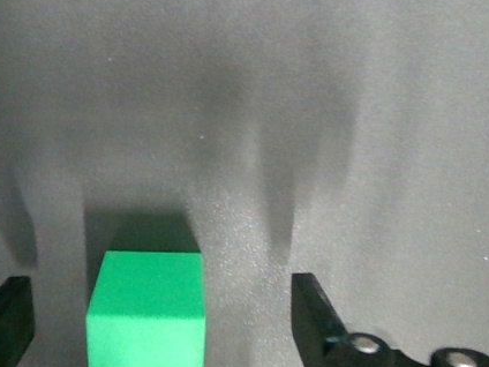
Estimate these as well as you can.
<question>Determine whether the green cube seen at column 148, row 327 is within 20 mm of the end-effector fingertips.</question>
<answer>No</answer>
